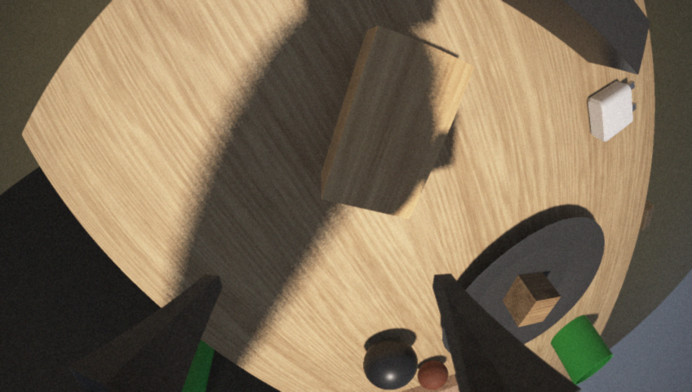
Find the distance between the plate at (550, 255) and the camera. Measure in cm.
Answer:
25 cm.
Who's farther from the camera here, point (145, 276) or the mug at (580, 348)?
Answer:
The mug at (580, 348).
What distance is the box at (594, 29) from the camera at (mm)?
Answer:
99 mm.
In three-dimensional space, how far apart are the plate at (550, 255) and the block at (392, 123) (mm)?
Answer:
239 mm.
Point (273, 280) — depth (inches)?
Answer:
9 in.
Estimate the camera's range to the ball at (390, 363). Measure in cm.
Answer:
24 cm.
